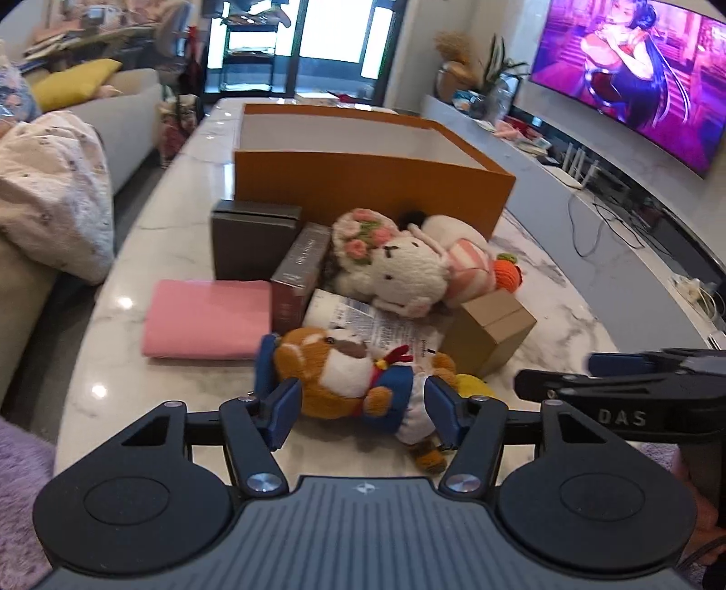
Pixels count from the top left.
In this picture, how far from the camera is the spot at pixel (102, 115)?
A) 57.4 in B) 28.9 in C) 114.0 in D) 226.3 in
=> B
Which is the far one, the spot at pixel (473, 111) or the spot at pixel (225, 221)?
A) the spot at pixel (473, 111) B) the spot at pixel (225, 221)
=> A
How far does the spot at pixel (257, 39) lie from the point of view of this shot?
A) 76.6 in B) 136.2 in
=> A
Between the spot at pixel (500, 90) and the spot at pixel (303, 457), what's the distance?
A) 92.7 in B) 259.9 in C) 155.2 in D) 435.2 in
=> A
Find the depth of the spot at pixel (500, 90).
A) 112.8 in B) 26.7 in C) 69.8 in D) 43.1 in
=> C
Let me know the depth of the spot at pixel (426, 441).
A) 8.1 in B) 14.4 in
=> A
How far back from the lens is the spot at pixel (303, 457)?
A) 7.6 in B) 11.4 in C) 17.3 in
=> A
